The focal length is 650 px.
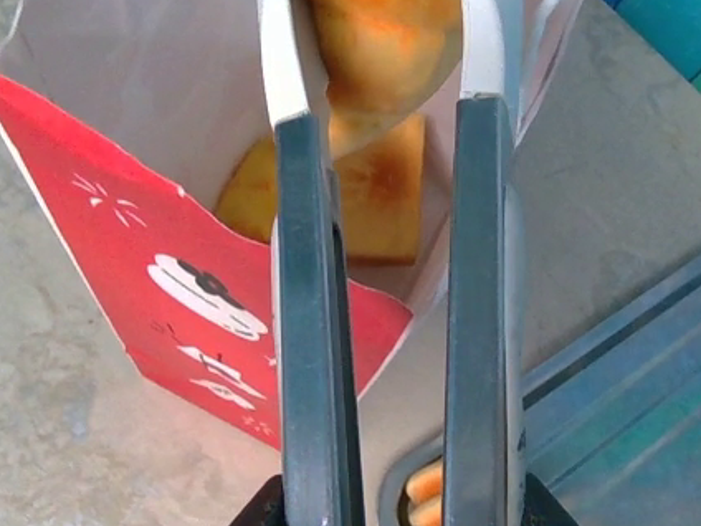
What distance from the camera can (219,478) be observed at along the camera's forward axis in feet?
1.199

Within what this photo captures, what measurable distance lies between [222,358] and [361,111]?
13.7 cm

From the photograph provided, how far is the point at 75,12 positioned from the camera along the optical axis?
0.187 meters

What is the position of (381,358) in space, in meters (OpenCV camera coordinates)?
(0.008, 0.024, 0.165)

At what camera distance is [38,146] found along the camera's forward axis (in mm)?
160

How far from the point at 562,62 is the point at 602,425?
0.959 ft

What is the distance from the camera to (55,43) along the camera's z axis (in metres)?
0.185

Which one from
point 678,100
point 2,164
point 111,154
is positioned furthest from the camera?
point 678,100

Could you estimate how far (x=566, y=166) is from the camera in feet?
1.589

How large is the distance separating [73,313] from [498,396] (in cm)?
35.8

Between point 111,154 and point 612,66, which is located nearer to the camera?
point 111,154

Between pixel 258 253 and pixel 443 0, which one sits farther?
pixel 258 253

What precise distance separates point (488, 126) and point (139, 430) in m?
0.328

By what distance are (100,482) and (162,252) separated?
9.07 inches

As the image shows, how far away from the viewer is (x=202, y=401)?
0.357 metres

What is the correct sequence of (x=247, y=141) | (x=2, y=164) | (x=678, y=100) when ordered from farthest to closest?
(x=678, y=100) > (x=2, y=164) > (x=247, y=141)

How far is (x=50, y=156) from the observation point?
162mm

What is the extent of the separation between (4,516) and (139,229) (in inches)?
9.98

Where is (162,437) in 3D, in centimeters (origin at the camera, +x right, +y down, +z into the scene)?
(-10.6, 9.9, 37.0)

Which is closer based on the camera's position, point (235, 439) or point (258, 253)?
point (258, 253)

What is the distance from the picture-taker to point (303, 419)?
8.3 centimetres

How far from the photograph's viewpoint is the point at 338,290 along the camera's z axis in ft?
0.304

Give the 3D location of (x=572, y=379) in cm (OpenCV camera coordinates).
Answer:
(14.8, 7.7, 41.9)
